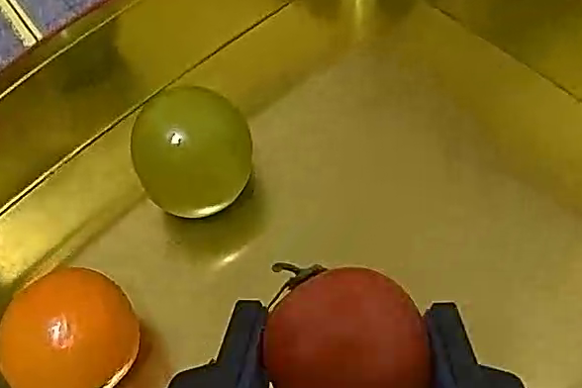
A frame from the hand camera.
Assuming identical actual sizes, which would cover fewer pixels: the round green fruit at 191,149 or the red tomato-like fruit at 347,352?
(1) the red tomato-like fruit
(2) the round green fruit
Answer:
(2) the round green fruit
Suppose the round green fruit at 191,149 and the red tomato-like fruit at 347,352 traded spots. Would the round green fruit at 191,149 then be farther from the camera than the red tomato-like fruit at 347,352?
(1) no
(2) yes
Answer:
(1) no
Sweeping your gaze down the frame from its upper edge, which would you notice first, the round orange fruit at 67,336 or the round green fruit at 191,149?
(1) the round green fruit
(2) the round orange fruit
Answer:
(1) the round green fruit
To touch the round green fruit at 191,149 and then the red tomato-like fruit at 347,352, should the gripper travel to the right or left?
(1) right
(2) left
Answer:
(1) right
If the picture were flipped upside down, would the round green fruit at 191,149 be above the red tomato-like fruit at 347,352?
(1) no
(2) yes
Answer:
(1) no
Once the image is turned upside down by a half-turn rotation, is the round orange fruit at 67,336 on the right or left of the red tomato-like fruit at 347,352?
(1) left
(2) right
Answer:
(2) right
